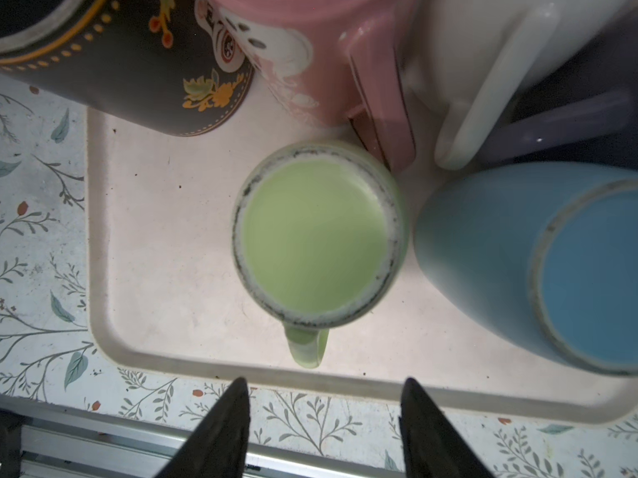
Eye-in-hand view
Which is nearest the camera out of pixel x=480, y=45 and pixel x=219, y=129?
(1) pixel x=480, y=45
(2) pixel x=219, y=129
1
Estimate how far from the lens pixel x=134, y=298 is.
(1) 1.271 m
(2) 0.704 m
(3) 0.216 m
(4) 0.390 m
3
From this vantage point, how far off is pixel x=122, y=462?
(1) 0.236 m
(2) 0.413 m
1
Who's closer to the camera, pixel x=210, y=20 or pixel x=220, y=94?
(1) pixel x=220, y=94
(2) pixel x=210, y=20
2
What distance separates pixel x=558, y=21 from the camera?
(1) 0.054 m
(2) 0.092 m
2
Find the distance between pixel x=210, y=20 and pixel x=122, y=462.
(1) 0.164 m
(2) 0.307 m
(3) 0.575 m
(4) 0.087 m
2
